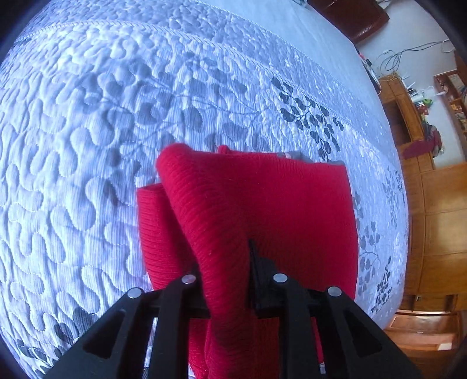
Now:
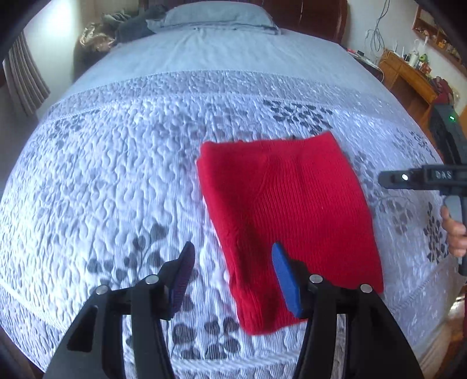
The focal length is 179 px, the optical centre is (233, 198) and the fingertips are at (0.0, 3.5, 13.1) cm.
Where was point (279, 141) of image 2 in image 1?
[283, 160]
